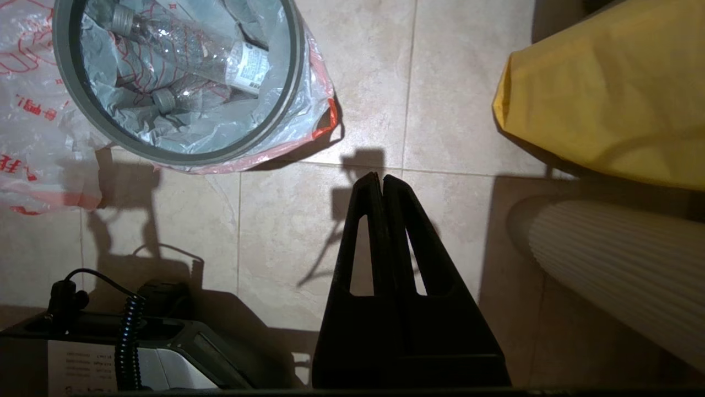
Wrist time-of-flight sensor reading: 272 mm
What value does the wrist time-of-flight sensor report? It reports 272 mm.
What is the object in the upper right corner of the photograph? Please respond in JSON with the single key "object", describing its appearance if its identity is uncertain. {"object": "a yellow object with a smooth, fabric-like surface"}
In terms of distance to the camera, which is greater: pixel (109, 119) or pixel (492, 91)? Pixel (492, 91).
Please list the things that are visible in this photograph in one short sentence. The photograph shows a lined round bin containing clear plastic bottles, plastic bags, a yellow object, a pale ribbed object, a dark device with a coiled cord, and a black gripper on a tiled floor.
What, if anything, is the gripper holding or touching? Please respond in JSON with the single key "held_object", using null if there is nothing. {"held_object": null}
depth of pixel (204, 353)
Use centimeters. 47.5 cm.
depth from camera for the point seen at (182, 158)
Use centimeters. 39.7 cm.
